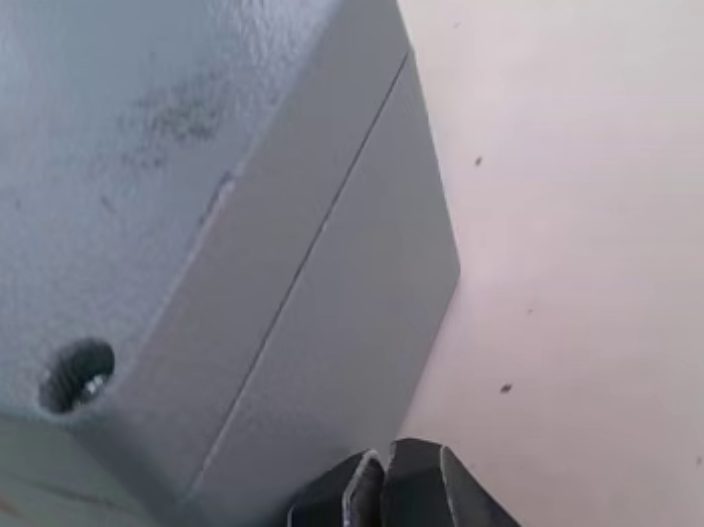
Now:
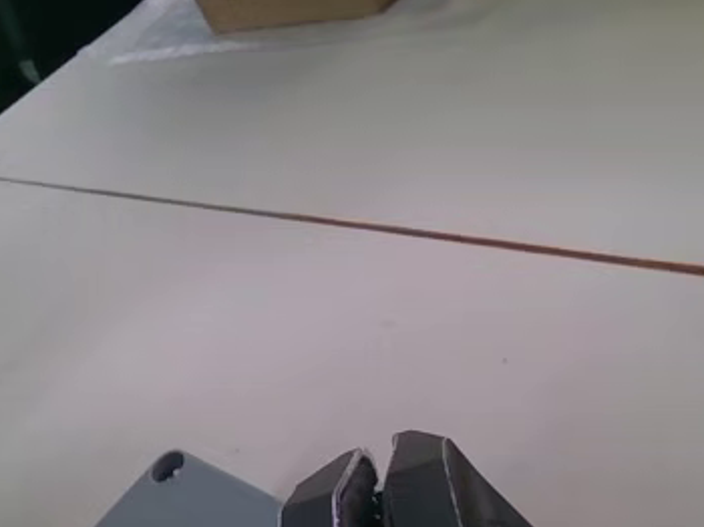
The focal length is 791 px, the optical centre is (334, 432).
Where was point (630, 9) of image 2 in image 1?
out of view
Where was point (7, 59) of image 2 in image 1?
out of view
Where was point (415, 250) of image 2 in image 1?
out of view
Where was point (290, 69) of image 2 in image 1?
out of view
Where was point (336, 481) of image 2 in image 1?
on the gripper
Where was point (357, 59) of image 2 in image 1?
out of view
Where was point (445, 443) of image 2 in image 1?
on the gripper
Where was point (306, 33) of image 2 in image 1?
out of view
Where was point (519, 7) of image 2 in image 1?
out of view
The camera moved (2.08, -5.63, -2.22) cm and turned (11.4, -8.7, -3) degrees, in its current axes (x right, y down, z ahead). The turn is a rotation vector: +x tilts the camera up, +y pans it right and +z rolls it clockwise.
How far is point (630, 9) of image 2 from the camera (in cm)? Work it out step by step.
Same point in image 1: out of view, so can't triangulate
Depth by eye: about 33.6 cm
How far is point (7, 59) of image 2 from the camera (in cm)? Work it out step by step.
Same point in image 1: out of view, so can't triangulate
Depth by eye: about 89.2 cm
